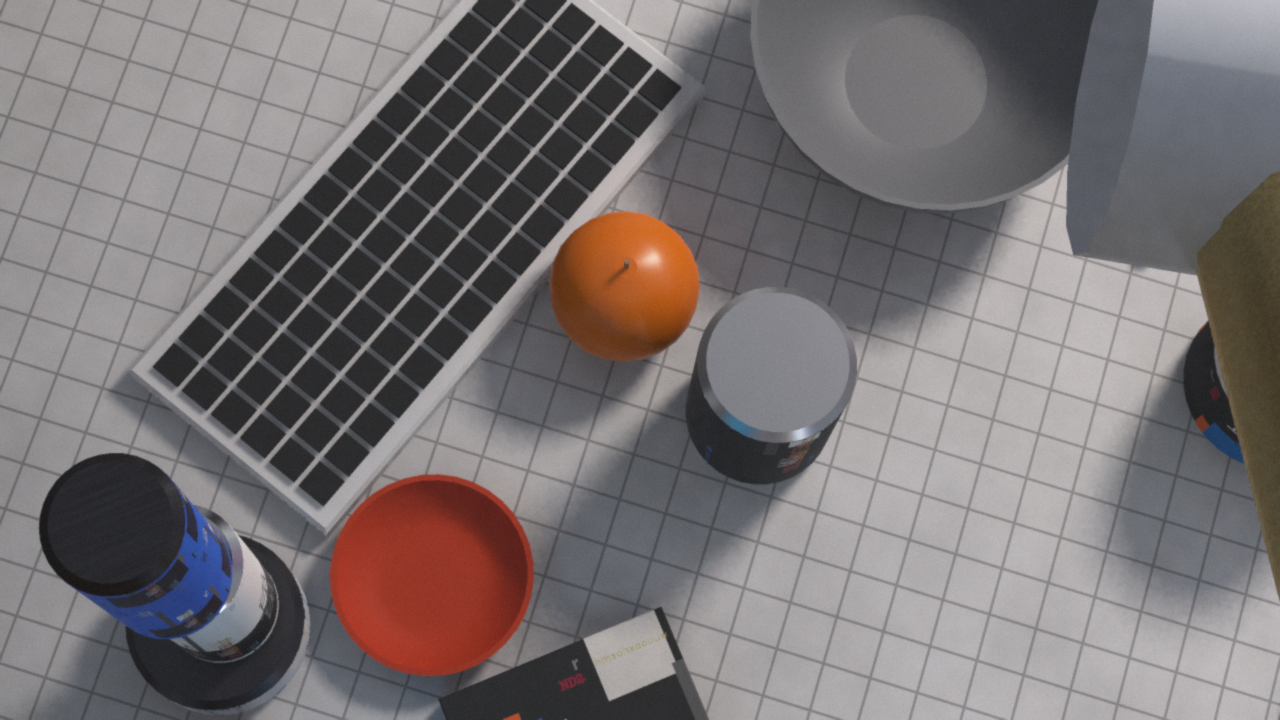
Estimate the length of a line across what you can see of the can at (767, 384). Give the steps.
True size ~ 7.1 cm
Edges: (698, 350), (837, 420)
Size in the image = sqrt((837 - 698)**2 + (420 - 350)**2) = 156 px
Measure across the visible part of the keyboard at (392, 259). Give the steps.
True size ~ 30.0 cm
Edges: (227, 454), (605, 10)
Size in the image = sqrt((605 - 227)**2 + (454 - 10)**2) = 583 px
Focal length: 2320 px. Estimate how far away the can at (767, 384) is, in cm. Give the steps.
Depth = focal length * true size / size in the image = 2320 * 7.1 / 156 = 105.6 cm
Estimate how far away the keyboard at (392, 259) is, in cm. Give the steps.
Depth = focal length * true size / size in the image = 2320 * 30.0 / 583 = 119.4 cm
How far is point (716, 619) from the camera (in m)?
1.15
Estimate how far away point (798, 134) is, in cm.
116.7
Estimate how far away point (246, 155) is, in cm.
119.5
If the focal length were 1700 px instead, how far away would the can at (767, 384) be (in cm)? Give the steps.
Depth = focal length * true size / size in the image = 1700 * 7.1 / 156 = 77.4 cm
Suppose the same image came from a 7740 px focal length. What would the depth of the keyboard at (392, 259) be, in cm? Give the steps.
Depth = focal length * true size / size in the image = 7740 * 30.0 / 583 = 398.3 cm
